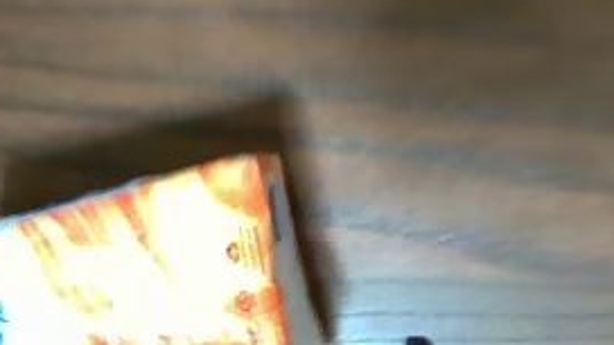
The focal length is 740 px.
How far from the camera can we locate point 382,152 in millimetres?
171

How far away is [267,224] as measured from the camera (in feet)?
0.492

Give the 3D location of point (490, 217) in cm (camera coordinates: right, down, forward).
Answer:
(4.3, 1.0, 16.9)

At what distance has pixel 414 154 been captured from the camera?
0.170 m

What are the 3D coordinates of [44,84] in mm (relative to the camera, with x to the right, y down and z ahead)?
(-63, -21, 181)

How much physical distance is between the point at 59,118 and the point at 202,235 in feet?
0.186

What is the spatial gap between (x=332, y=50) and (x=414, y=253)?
5.1cm

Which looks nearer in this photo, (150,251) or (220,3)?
(150,251)

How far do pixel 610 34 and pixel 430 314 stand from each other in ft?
0.253

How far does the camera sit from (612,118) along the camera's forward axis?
16.2cm

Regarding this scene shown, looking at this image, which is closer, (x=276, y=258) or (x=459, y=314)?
(x=276, y=258)

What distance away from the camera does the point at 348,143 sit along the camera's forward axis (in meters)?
0.172

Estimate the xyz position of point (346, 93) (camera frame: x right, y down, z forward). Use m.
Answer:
(0.010, -0.019, 0.170)

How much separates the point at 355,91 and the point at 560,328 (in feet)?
0.242

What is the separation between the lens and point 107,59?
0.583 feet

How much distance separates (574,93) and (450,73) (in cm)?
2.9

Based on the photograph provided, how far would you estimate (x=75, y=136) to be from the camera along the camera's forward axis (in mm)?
181

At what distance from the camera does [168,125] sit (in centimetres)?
17.7

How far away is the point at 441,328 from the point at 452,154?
0.042m

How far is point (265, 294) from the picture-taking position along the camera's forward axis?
14.9cm
